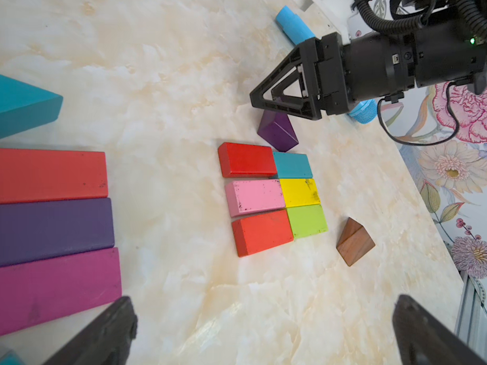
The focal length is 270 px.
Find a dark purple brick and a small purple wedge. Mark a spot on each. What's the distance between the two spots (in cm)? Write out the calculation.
Dark purple brick: at (41, 231), depth: about 14.4 cm
Small purple wedge: at (276, 130), depth: about 30.0 cm
Difference across the image: about 15.0 cm
Depth difference = 30.0 - 14.4 = 15.6 cm
Straight-line distance = sqrt(difference across the image^2 + depth difference^2) = sqrt(15.0^2 + 15.6^2) = 21.6 cm
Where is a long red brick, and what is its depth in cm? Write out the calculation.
Location: (39, 175)
Edges: (36, 150), (40, 201)
Span in pixels = sqrt((40 - 36)^2 + (201 - 150)^2) = 51 px
True span: about 2.8 cm
Depth = focal length * true span / span in pixels = 270 * 2.8 / 51 = 14.8 cm
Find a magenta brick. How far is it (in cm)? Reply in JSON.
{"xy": [46, 290], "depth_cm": 13.7}
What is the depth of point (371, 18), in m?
0.220
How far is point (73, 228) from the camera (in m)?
0.153
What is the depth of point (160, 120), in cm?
23.2
